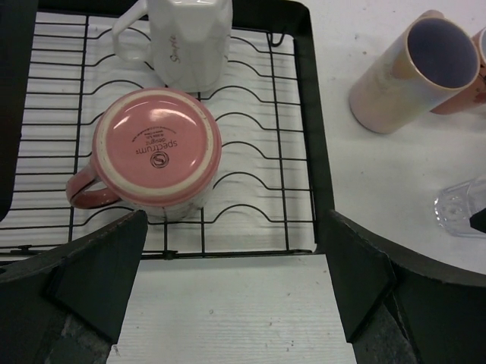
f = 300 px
[request] As the camera sees it, on which side, left or right, is the beige cup at pixel (x=406, y=64) free to be touched without a sideways swipe also catching the upside-down pink cup at pixel (x=156, y=148)?
[reply] right
[request] If you covered the half of the photo that does show the beige cup at pixel (x=406, y=64), which half would stay visible, right or left?
[reply] left
[request] With y measured downward from the top of the image, whose center has the lower y number, the upside-down pink cup at pixel (x=156, y=148) or the white cup at pixel (x=190, y=39)?
[reply] the white cup
[request] If the upside-down pink cup at pixel (x=156, y=148) were removed, would the number of items to the left of the gripper, from the camera's view, go down?
[reply] yes
[request] If this photo were turned upside down, which would then appear lower in it: the beige cup at pixel (x=406, y=64) or the upside-down pink cup at pixel (x=156, y=148)?
[reply] the beige cup
